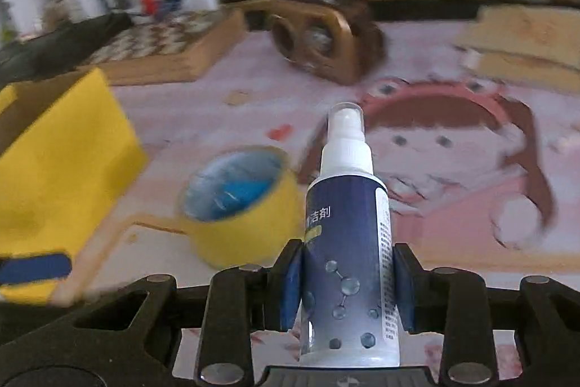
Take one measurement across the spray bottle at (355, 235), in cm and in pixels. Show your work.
Real span ≈ 2.8 cm
Endpoints: (304, 235), (392, 235)
Span in pixels = 392 − 304 = 88 px
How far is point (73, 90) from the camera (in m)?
0.312
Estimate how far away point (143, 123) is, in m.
0.475
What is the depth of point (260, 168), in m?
0.311
